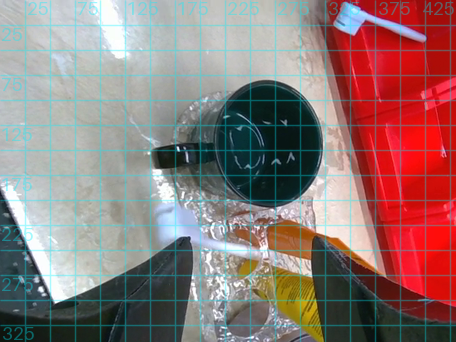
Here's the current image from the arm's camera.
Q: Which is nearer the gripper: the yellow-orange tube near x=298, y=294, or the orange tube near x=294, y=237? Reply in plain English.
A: The orange tube is nearer.
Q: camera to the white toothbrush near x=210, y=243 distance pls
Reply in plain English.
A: Around 22.1cm.
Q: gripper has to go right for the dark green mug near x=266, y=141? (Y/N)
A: Y.
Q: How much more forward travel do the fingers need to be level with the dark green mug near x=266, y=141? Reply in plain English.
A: Still 15.5cm.
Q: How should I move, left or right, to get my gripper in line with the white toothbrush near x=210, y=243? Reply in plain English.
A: That's left.
